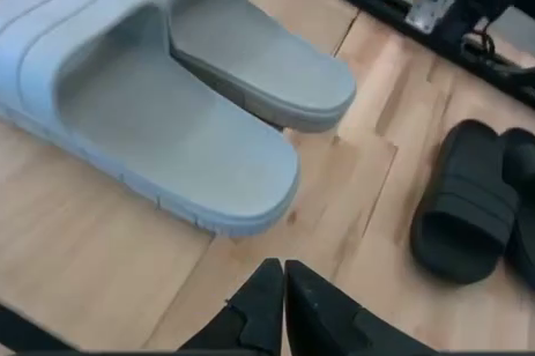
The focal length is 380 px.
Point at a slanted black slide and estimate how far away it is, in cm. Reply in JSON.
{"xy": [466, 212], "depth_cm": 47.0}
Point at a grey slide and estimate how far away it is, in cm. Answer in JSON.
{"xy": [62, 61], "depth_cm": 22.1}
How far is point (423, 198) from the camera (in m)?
0.503
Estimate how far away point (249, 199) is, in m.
0.250
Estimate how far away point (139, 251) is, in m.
0.244
